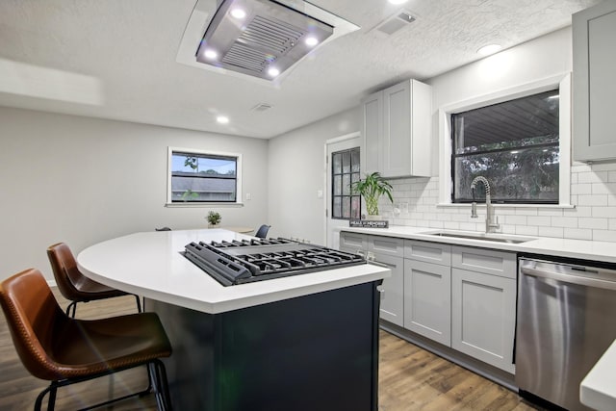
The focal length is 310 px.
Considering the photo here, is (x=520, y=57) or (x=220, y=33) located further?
(x=520, y=57)

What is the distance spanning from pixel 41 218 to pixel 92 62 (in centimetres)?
273

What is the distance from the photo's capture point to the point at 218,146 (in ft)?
18.3

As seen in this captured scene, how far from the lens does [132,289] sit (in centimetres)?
102

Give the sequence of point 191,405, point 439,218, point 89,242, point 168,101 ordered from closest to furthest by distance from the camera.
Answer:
point 191,405 → point 439,218 → point 168,101 → point 89,242

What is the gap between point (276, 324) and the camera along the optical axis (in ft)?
3.40

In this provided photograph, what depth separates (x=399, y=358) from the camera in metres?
2.36

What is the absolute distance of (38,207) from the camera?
4234 mm

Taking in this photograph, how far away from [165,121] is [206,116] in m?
0.75

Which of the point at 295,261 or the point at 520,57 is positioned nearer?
the point at 295,261

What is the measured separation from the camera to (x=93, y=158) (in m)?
4.55

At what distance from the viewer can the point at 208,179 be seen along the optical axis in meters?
5.58

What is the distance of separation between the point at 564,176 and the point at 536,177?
0.26m

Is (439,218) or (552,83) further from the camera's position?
(439,218)

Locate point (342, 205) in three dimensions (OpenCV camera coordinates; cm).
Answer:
(49, 0, 440)

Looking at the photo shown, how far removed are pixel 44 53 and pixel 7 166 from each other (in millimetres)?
2393

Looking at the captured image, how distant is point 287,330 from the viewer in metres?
1.06

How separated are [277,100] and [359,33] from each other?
1708 mm

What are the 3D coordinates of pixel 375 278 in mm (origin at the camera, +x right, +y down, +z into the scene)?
(265, 286, 1206)

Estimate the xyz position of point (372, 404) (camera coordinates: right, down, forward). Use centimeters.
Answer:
(27, 83, 128)

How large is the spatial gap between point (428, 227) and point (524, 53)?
165 centimetres

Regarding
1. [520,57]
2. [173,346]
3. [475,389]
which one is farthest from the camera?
[520,57]

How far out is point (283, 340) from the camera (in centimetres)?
105
